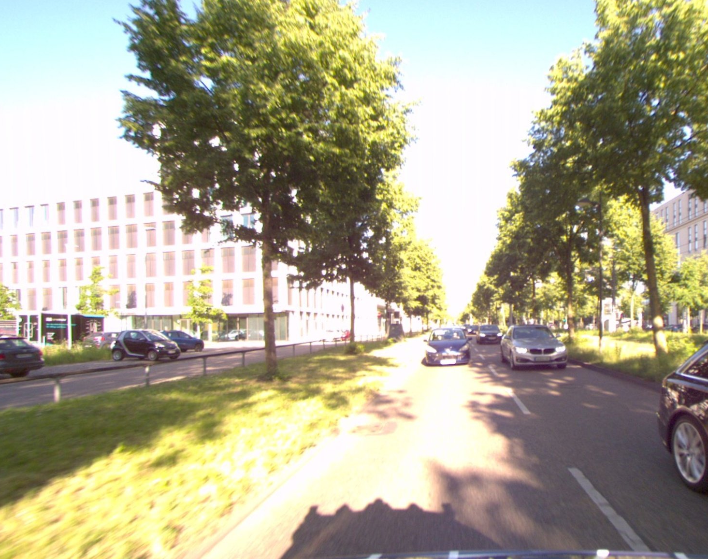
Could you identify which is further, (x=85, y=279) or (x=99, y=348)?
(x=85, y=279)

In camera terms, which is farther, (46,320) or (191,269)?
(191,269)

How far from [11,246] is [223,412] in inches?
2807

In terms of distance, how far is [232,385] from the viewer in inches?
485

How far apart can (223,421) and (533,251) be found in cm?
1682

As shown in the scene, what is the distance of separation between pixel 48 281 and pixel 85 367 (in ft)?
163

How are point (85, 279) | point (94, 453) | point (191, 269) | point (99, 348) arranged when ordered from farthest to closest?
1. point (85, 279)
2. point (191, 269)
3. point (99, 348)
4. point (94, 453)

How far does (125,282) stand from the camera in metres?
58.3

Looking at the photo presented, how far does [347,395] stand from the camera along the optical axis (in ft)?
34.0

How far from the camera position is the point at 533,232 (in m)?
20.0

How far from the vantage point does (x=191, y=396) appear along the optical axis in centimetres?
1055

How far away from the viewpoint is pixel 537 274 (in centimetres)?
2761

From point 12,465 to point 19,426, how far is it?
2.29 metres

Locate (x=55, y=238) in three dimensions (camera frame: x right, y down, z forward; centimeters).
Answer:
(-3440, -426, 6401)

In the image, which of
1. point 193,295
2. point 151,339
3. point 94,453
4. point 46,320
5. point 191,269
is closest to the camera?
point 94,453

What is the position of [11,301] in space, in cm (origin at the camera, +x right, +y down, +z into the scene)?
(-3541, 301, 5740)

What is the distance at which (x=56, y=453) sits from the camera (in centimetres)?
615

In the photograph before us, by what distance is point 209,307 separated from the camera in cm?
4539

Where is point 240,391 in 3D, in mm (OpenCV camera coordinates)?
(-2582, 2762, 11341)

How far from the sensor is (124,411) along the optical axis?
28.8 ft

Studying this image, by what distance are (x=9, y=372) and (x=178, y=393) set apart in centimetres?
848

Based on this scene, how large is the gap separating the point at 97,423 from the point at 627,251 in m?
39.8

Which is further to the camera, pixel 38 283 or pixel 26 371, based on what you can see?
pixel 38 283
